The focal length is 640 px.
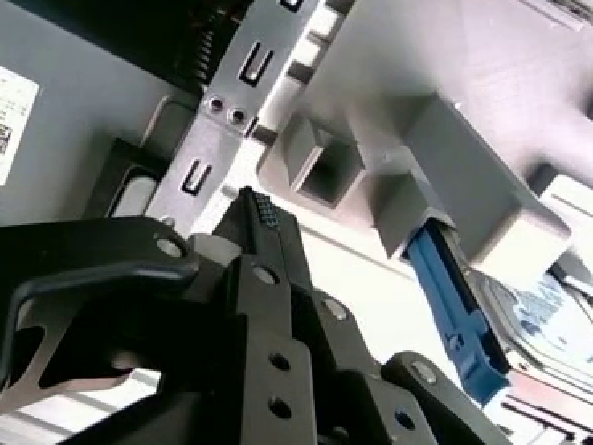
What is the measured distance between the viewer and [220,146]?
0.18 metres

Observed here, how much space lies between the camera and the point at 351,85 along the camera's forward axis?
13.74 inches

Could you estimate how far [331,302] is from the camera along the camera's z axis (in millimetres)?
127

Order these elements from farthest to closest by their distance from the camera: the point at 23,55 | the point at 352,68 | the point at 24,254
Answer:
1. the point at 352,68
2. the point at 23,55
3. the point at 24,254

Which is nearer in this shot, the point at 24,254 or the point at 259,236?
the point at 24,254

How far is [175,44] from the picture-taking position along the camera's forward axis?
0.744 feet

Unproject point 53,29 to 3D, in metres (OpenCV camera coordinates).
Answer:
(-0.069, -0.055, 0.179)

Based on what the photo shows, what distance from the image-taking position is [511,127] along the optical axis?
366mm

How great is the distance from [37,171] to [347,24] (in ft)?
0.63

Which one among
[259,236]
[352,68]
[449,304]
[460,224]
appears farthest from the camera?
[352,68]

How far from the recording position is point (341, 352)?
0.361 ft

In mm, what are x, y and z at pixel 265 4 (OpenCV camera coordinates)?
(-8, -56, 168)

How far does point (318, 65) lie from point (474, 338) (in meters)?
0.16

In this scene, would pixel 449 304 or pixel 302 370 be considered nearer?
pixel 302 370

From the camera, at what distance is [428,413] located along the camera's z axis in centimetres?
11.0

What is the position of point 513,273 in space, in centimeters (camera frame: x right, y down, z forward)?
(7.9, 1.9, 24.4)

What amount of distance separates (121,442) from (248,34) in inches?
4.93

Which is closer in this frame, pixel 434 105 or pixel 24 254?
pixel 24 254

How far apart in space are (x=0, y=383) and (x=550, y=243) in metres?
0.21

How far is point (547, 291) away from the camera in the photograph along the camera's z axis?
34.6 centimetres

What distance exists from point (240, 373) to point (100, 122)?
12.9 cm

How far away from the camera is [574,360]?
0.936 feet

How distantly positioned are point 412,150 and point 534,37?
7.9cm
